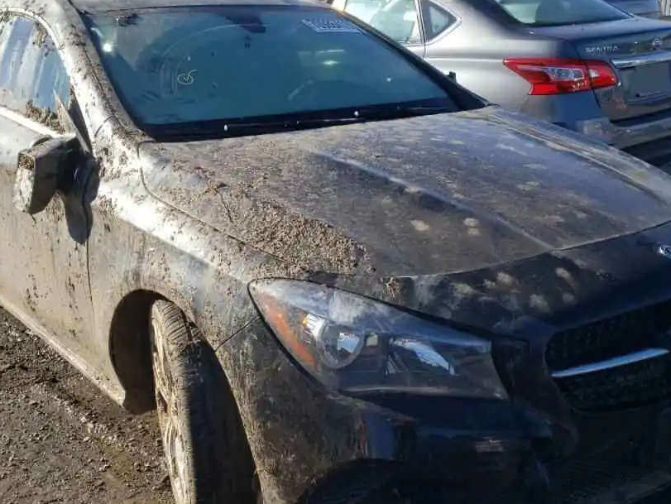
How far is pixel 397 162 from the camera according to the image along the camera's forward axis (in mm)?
2944

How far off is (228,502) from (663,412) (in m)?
1.24

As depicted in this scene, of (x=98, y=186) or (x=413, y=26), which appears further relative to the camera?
(x=413, y=26)

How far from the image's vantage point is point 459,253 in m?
2.38

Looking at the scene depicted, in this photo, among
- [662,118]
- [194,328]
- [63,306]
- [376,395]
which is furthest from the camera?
[662,118]

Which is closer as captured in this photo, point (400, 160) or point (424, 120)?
point (400, 160)

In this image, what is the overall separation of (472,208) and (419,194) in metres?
0.17

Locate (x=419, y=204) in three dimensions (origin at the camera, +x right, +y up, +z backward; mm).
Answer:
(242, 134, -2628)

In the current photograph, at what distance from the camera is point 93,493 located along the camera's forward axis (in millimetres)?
3082

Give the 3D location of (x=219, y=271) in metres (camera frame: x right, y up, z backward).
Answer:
(-0.31, -0.05, -2.46)

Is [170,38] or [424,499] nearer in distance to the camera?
[424,499]

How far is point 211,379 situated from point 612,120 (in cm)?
394

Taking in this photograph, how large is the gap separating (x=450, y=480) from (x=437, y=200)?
84 centimetres

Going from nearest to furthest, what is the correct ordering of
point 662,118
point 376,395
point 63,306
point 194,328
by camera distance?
1. point 376,395
2. point 194,328
3. point 63,306
4. point 662,118

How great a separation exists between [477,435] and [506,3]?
5314 millimetres

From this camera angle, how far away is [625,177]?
9.91 feet

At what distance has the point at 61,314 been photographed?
3385mm

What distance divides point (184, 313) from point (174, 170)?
1.65 ft

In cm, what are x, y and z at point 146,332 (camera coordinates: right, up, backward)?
(-63, -27, -304)

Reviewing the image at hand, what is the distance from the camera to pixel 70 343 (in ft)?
11.2

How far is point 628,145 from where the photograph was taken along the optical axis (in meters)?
5.69

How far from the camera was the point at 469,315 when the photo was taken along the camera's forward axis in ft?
7.24

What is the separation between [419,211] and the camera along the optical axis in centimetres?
259
